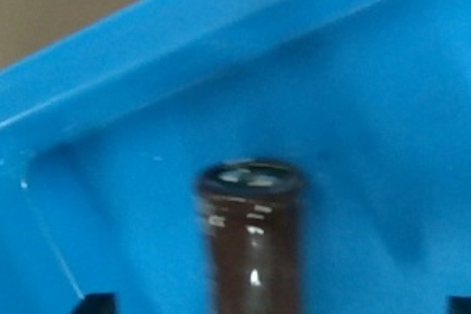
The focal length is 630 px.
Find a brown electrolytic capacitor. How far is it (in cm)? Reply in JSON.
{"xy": [248, 198], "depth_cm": 15.5}
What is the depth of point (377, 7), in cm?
16.2
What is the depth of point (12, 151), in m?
0.175
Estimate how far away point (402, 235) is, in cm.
17.6
